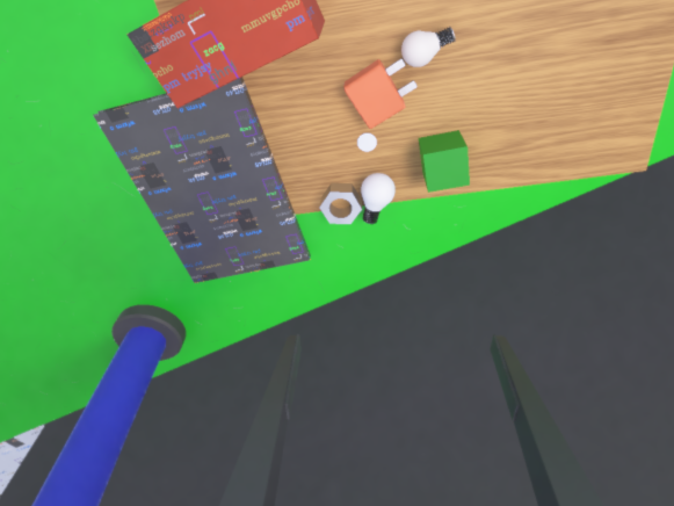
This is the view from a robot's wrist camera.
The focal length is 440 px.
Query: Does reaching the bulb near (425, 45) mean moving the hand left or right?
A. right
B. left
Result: A
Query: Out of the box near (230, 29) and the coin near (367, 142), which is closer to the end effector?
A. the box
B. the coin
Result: A
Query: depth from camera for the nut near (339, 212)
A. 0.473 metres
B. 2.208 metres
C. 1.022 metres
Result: A
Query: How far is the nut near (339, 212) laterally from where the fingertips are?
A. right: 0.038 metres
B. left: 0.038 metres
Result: B
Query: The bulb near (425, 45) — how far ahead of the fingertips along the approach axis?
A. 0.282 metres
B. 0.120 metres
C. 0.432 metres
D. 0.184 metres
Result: A
